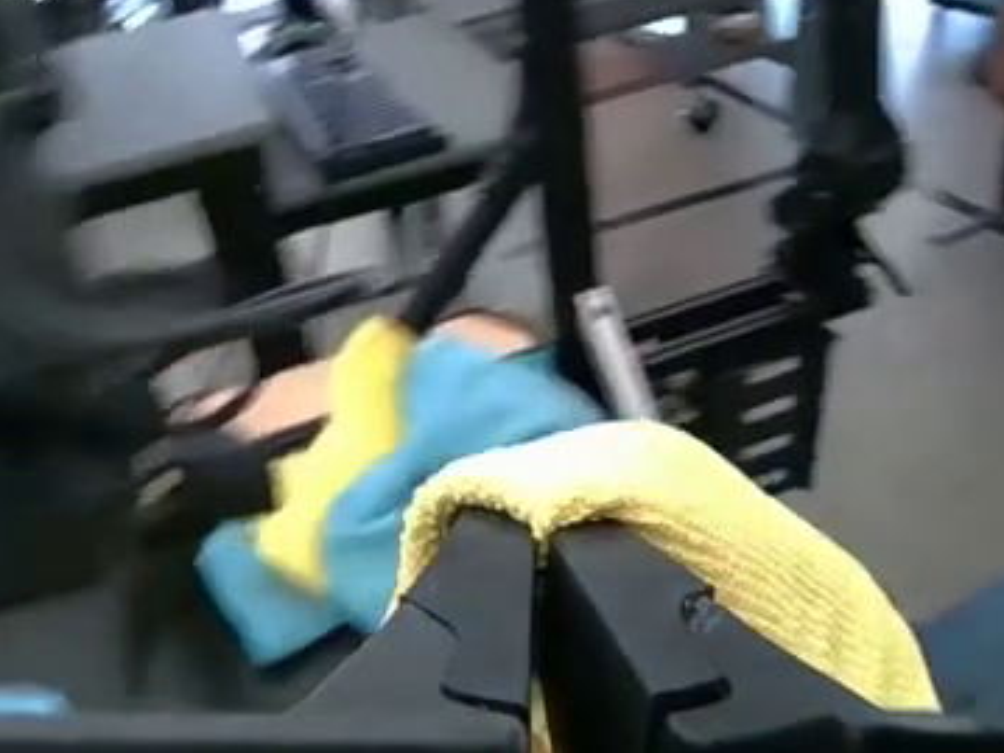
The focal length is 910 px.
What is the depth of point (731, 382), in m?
0.770
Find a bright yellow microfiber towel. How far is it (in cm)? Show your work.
Position in the image: (362, 432)
Endpoints: (280, 571), (399, 324)
Size in the image = sqrt((399 - 280)**2 + (571 - 324)**2) = 274 px
Physical size ~ 18.2 cm
Depth = focal length * physical size / size in the image = 910 * 18.2 / 274 = 60.4 cm
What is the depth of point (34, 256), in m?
0.270
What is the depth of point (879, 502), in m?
1.731
